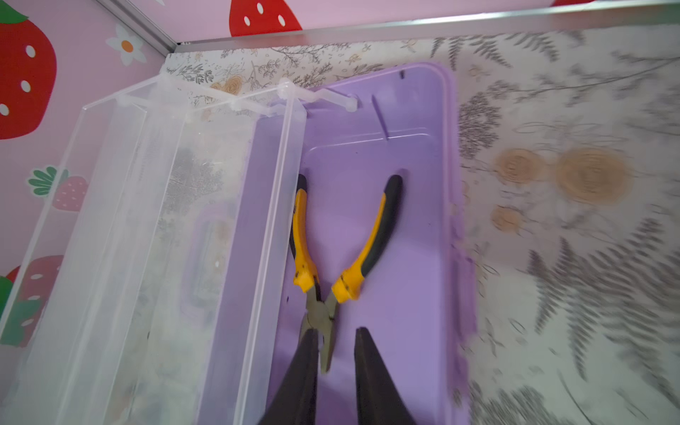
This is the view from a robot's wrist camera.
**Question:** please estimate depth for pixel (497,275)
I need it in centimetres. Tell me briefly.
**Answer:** From the lens, pixel (497,275) is about 16.9 cm away.

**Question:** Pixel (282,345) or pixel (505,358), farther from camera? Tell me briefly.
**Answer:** Of pixel (282,345) and pixel (505,358), the more distant from the viewpoint is pixel (282,345).

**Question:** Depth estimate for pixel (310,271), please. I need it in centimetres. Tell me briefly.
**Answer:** Pixel (310,271) has a depth from the camera of 20.4 cm.

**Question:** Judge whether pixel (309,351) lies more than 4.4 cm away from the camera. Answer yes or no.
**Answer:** yes

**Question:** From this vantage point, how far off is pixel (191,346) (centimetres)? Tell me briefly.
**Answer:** The estimated depth of pixel (191,346) from the camera is 26.3 cm.

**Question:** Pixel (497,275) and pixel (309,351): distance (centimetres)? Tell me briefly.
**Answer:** The real-world distance between pixel (497,275) and pixel (309,351) is approximately 15.4 cm.

